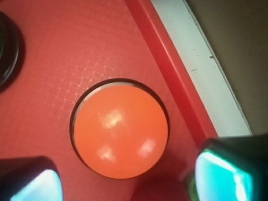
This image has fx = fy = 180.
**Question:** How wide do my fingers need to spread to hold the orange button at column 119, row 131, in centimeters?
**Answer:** Approx. 7.6 centimeters

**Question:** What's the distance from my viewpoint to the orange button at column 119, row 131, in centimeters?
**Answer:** Approx. 13.4 centimeters

